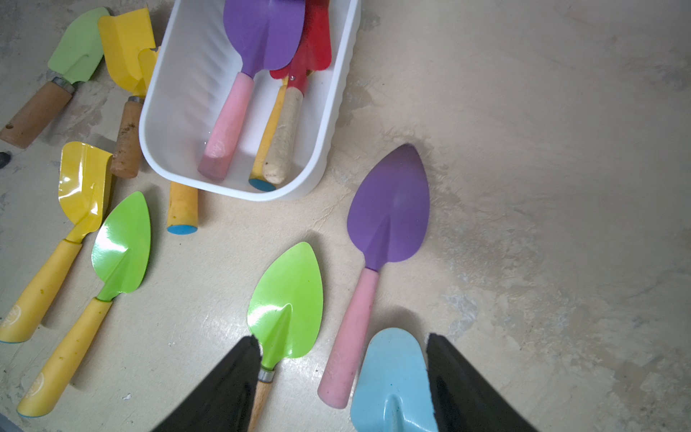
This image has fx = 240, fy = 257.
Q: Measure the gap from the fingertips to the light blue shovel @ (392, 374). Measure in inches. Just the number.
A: 6
